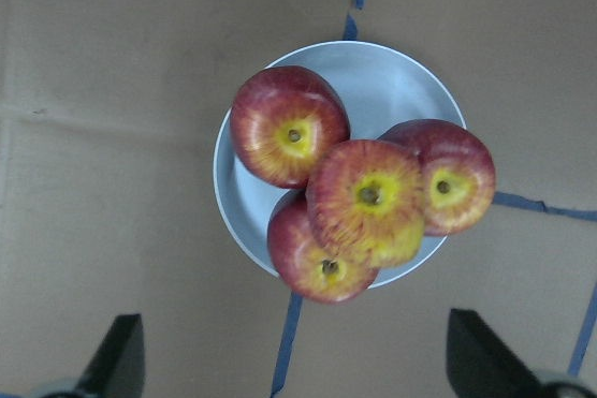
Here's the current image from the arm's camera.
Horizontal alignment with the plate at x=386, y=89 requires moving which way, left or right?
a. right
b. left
a

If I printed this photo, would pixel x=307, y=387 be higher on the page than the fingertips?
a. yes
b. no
b

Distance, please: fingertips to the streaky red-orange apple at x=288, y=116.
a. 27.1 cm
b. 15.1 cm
b

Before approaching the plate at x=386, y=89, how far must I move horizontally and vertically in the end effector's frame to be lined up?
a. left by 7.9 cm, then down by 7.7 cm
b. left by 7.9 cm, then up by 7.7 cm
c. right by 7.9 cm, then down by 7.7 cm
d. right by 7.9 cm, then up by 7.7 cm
d

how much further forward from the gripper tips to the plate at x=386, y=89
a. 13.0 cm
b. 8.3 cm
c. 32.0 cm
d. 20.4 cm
d

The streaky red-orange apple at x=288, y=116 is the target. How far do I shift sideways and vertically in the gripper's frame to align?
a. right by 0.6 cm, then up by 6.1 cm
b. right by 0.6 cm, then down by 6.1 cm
a

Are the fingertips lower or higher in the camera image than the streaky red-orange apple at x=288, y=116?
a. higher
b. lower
b

